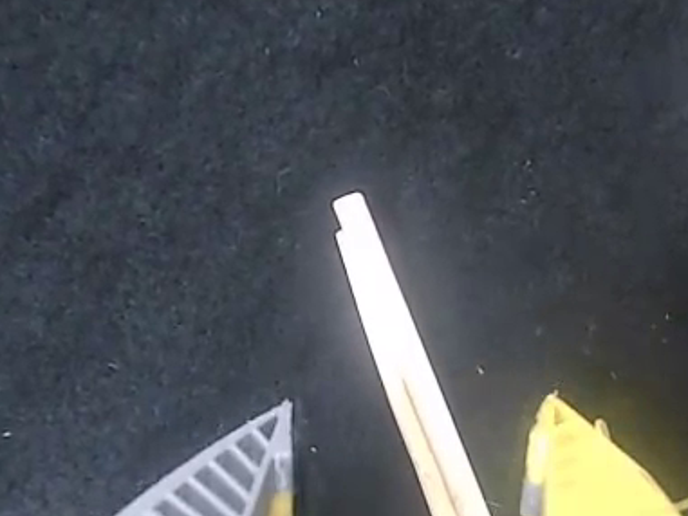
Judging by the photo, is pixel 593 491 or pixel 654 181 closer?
pixel 593 491

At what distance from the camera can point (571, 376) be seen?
0.160 metres

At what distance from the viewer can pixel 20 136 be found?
6.52 inches

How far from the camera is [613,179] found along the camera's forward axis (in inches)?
6.44

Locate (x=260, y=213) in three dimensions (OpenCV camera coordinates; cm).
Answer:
(-1.6, -0.9, 16.4)

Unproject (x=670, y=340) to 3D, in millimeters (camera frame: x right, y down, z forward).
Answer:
(65, 16, 161)

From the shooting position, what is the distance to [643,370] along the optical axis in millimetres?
160

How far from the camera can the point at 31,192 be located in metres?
0.165

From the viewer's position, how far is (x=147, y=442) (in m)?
0.160

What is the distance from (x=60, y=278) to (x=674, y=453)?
126mm

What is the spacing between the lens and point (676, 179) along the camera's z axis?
16.4cm

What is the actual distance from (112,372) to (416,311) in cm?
6.1

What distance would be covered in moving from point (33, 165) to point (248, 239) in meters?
0.044

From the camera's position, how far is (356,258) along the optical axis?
0.161 meters

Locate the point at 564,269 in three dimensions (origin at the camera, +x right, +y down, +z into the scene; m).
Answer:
(0.044, 0.002, 0.162)

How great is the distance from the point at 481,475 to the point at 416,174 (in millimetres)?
61

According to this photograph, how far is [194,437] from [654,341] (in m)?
0.093

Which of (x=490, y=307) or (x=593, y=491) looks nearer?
(x=593, y=491)

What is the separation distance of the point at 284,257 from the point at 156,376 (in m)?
0.034

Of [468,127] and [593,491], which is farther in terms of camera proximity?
[468,127]

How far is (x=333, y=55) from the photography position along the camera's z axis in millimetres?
166
